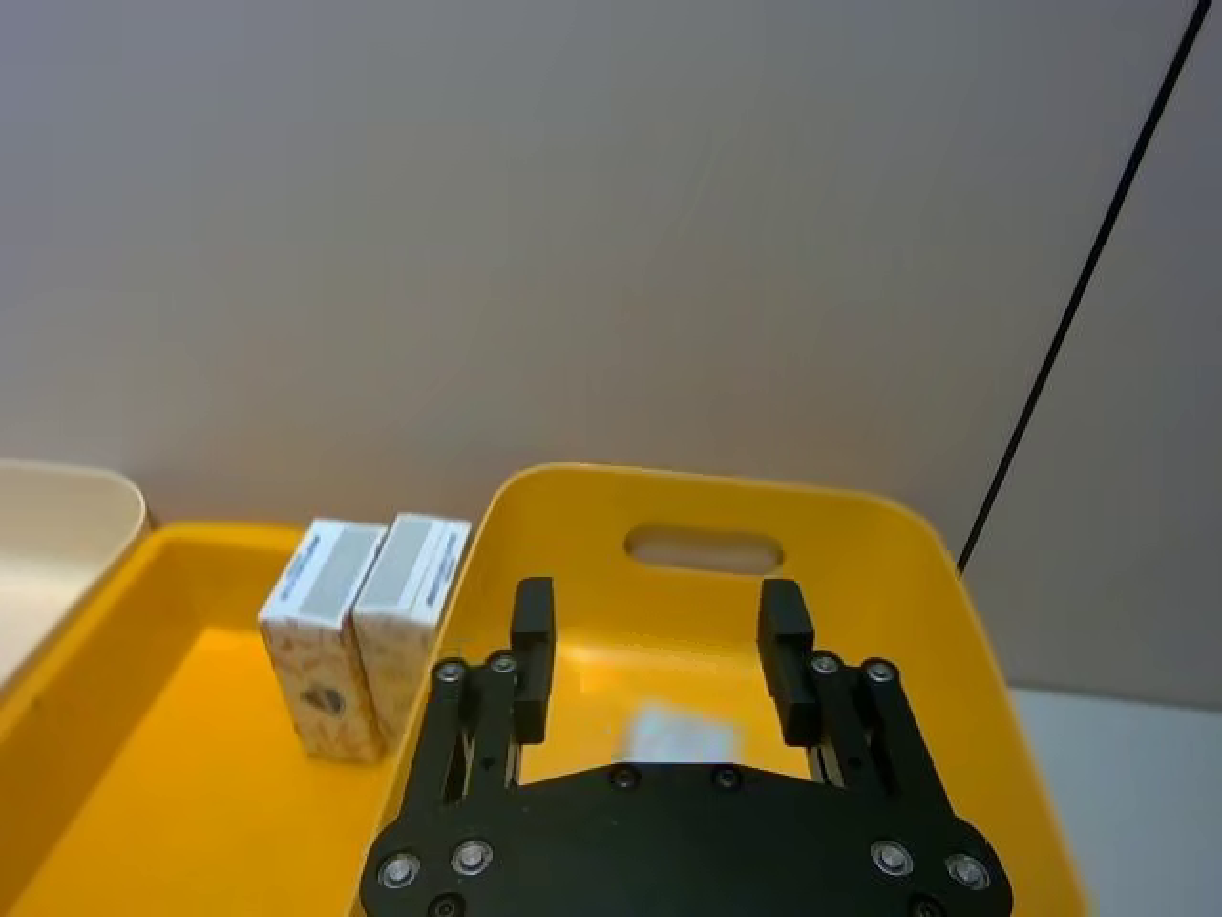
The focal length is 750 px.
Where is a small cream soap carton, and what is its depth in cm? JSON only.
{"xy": [308, 629], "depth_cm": 29.5}
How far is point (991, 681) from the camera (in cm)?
27.4
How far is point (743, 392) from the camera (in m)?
0.330
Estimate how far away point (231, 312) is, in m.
0.333
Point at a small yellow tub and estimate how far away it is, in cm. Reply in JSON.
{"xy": [163, 791], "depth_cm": 33.8}
